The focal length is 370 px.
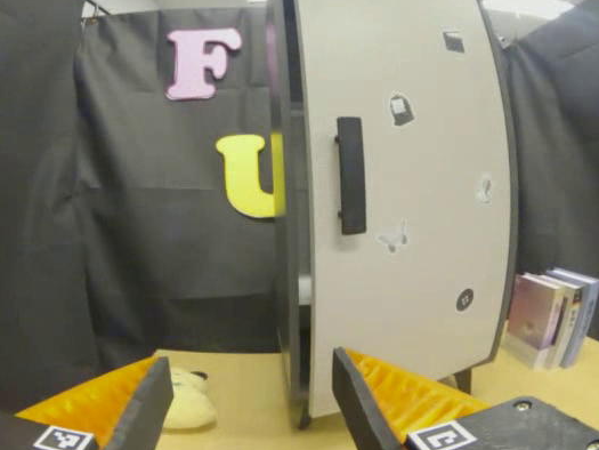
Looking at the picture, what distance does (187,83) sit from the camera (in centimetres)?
118.2

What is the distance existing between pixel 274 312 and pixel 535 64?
1428 millimetres

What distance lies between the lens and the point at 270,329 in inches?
42.55

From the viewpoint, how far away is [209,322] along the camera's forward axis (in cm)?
105.9

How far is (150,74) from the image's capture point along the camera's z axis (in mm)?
1132

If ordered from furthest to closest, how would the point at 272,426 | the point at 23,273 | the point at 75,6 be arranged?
the point at 75,6
the point at 23,273
the point at 272,426

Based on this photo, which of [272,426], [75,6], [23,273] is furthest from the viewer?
[75,6]

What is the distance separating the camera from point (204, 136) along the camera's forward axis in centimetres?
115.2

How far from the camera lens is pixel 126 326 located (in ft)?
3.434

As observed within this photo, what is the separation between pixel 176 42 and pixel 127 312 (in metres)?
1.127

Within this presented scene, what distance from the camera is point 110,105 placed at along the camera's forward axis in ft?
3.436

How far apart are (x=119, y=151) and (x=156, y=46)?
1.668ft

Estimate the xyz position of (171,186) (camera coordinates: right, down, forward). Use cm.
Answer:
(-39.8, -12.9, 108.0)

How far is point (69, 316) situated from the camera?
0.910 m

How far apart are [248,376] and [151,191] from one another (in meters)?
0.675

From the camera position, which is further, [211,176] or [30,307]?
[211,176]

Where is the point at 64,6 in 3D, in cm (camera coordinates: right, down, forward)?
(-85.0, -88.1, 89.1)

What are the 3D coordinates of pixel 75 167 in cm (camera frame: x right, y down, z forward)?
(-72.4, -19.0, 101.0)

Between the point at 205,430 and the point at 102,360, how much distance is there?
2.175 ft

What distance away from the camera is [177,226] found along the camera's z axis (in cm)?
105.5

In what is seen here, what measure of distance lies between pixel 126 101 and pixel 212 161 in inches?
15.91

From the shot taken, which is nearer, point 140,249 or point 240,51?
point 140,249

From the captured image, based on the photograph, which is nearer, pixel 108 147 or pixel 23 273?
pixel 23 273
